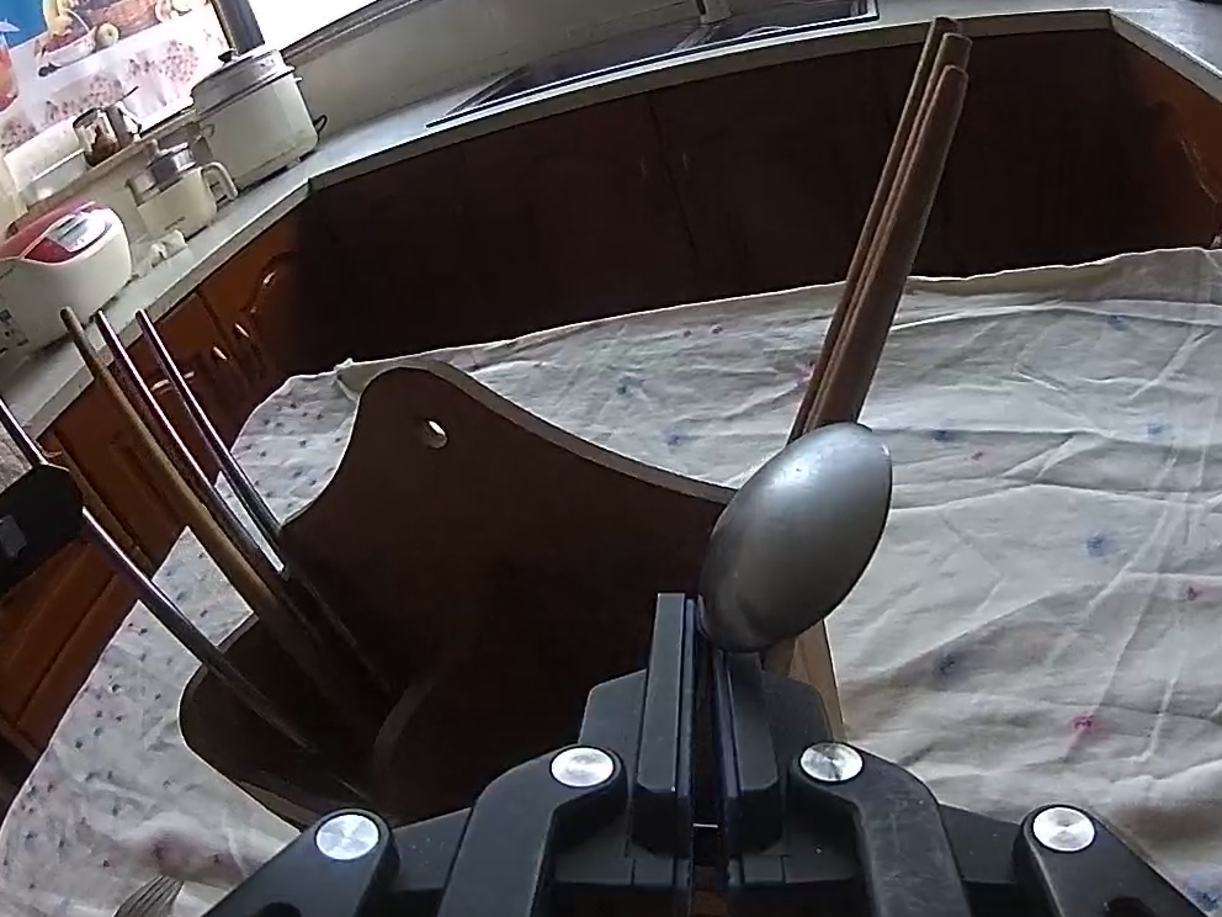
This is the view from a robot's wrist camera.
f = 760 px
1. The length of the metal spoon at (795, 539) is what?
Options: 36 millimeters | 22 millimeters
36 millimeters
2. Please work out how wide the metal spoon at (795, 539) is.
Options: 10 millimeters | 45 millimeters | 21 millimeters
21 millimeters
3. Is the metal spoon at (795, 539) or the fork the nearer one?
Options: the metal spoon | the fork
the metal spoon
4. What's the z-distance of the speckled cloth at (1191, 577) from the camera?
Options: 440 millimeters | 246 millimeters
246 millimeters
